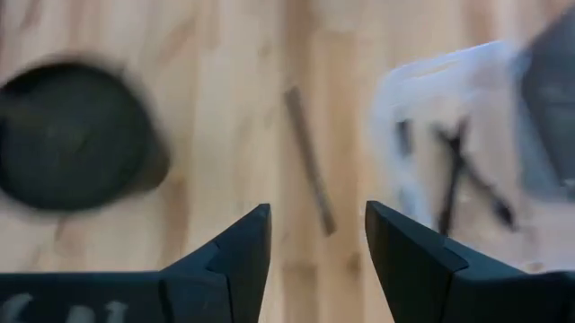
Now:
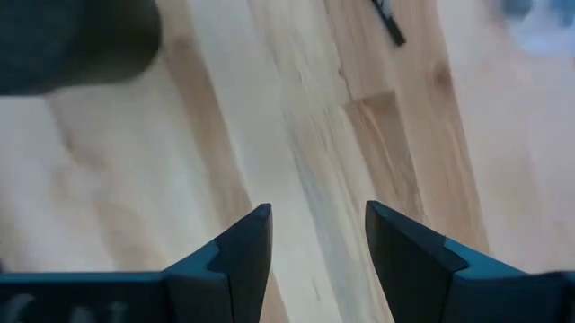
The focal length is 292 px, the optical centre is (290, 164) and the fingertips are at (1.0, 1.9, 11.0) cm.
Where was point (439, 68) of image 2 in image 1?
[354, 258]
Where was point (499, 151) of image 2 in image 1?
out of view
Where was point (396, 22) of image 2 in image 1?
[331, 217]
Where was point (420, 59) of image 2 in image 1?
[342, 247]
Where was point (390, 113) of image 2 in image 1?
[311, 281]
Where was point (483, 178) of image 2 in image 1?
out of view
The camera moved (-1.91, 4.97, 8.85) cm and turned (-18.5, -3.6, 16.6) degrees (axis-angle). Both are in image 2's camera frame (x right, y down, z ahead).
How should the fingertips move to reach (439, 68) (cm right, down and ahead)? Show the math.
In image 1: (354, 258)
Lens distortion: small
Without the rotation = (354, 258) rotated by (18.5, 3.6, -16.6) degrees = (381, 139)
Shift in y = 139 - 68 = 71 px
Pixels from centre = 139 - 164 = -25 px
Depth = (focal length × move down - pixels from centre × move ahead) / shift = (292 × 4.97 - (-25) × 8.85) / 71 = (1451.24 - (-221.25)) / 71 = 1672.49 / 71 = 23.6 cm
Right of the camera ≈ 12.3 cm
Down from the camera ≈ -7.8 cm
Offset = (right, down, depth) - fingertips = (12.3, -7.8, 23.6) - (1.0, 1.9, 11.0) = (11.3, -9.7, 12.6) cm
If I closed now, would that point be between the fingertips? no
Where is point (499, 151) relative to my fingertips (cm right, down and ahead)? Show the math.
In image 1: out of view, so can't triangulate
Depth ≈ 23.5 cm
Right of the camera ≈ 17.1 cm
Down from the camera ≈ -1.1 cm
Offset = (right, down, depth) - fingertips = (17.1, -1.1, 23.5) - (1.0, 1.9, 11.0) = (16.1, -3.0, 12.5) cm
If I closed now, would that point be between the fingertips? no
